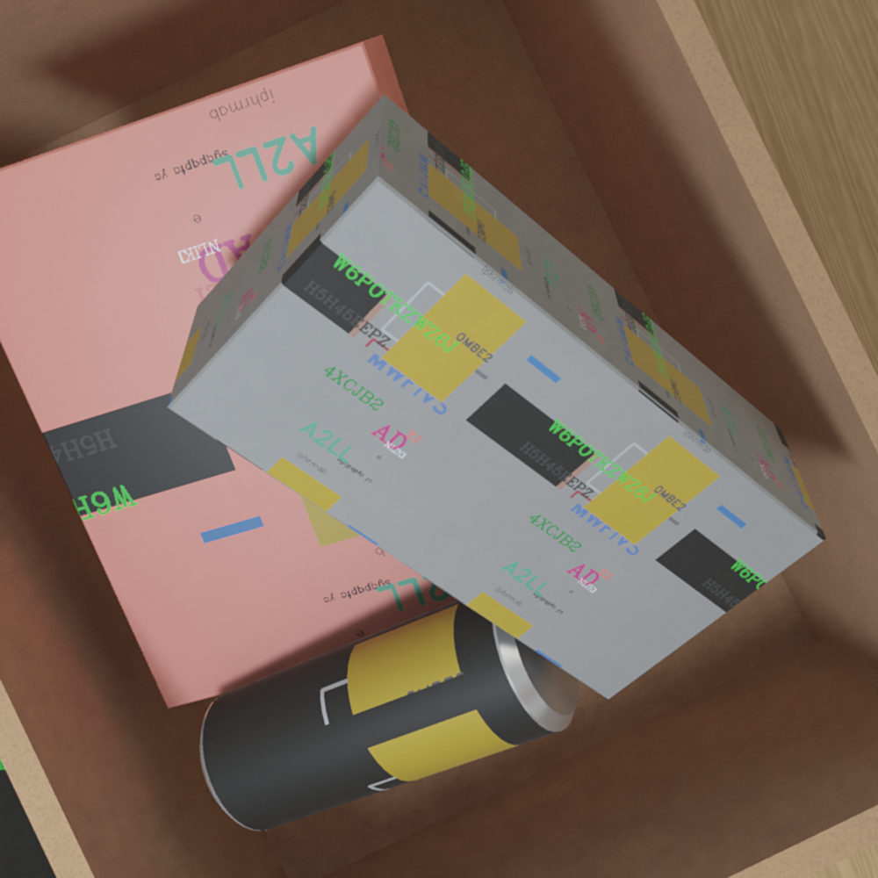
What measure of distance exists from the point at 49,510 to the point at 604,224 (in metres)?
0.292

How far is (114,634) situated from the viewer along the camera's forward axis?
1.735ft

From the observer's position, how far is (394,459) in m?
0.362

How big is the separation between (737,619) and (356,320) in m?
0.345

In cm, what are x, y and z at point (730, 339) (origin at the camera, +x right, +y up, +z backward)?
(11.6, 4.0, -50.3)

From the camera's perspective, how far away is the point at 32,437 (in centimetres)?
54.5

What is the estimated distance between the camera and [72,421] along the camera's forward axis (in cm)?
45.0

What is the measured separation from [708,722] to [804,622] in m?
0.085

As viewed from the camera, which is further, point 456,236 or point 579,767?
point 579,767

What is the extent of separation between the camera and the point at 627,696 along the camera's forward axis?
0.613 m

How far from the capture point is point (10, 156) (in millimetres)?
612

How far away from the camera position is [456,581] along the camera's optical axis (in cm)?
38.9

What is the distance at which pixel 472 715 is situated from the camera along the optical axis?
1.349ft

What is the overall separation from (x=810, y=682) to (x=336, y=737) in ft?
0.750

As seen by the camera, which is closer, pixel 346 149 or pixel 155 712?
pixel 346 149

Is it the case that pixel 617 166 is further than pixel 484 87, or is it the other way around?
pixel 484 87

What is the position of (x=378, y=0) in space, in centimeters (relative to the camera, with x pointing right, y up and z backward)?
(-2.9, 21.4, -61.9)
